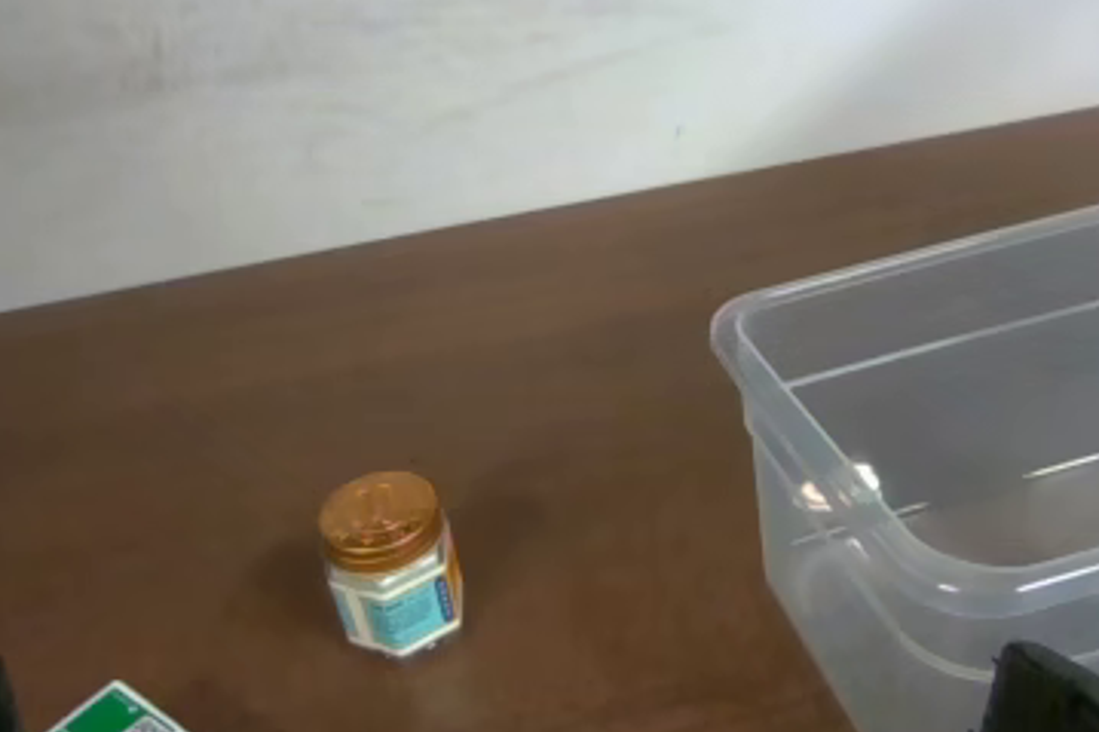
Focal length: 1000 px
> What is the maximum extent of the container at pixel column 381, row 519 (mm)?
61 mm
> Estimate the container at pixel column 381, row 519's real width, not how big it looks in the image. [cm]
4.0 cm
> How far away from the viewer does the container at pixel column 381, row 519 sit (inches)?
12.4 in
